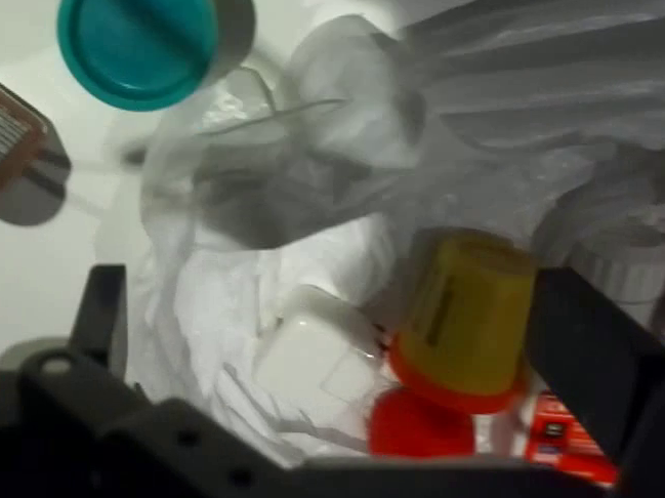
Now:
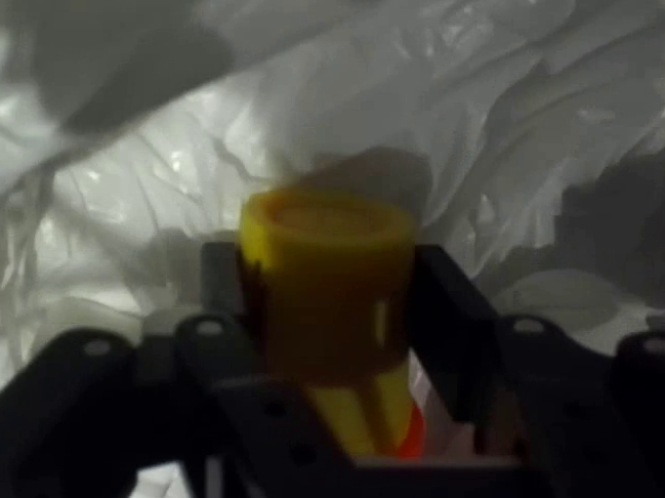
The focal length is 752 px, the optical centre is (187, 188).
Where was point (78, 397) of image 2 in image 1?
on the gripper
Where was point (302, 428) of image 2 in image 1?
on the gripper
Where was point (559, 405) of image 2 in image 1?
on the gripper
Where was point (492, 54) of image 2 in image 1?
[554, 176]
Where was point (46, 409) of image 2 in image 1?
on the gripper
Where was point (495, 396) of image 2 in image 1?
on the gripper
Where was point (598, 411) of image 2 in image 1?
on the gripper
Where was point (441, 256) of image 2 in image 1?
on the gripper
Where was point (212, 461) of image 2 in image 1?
on the gripper
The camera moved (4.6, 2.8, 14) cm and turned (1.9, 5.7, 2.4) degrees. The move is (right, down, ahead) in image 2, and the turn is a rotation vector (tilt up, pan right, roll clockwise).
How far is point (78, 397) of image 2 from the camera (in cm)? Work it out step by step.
Same point in image 1: it moves with the camera, so can't triangulate
Estimated depth: about 10.6 cm
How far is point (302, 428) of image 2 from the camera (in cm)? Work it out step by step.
Same point in image 1: it moves with the camera, so can't triangulate
Estimated depth: about 9.3 cm
